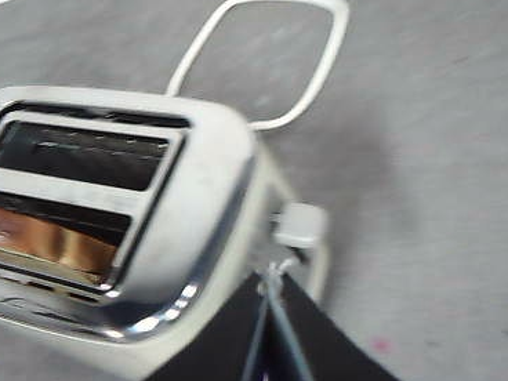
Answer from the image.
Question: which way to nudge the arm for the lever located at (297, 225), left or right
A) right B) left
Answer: A

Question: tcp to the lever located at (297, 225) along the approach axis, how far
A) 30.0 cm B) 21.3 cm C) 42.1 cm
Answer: B

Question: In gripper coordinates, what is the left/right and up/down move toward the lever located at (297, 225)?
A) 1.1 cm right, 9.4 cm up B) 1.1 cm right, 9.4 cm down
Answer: B

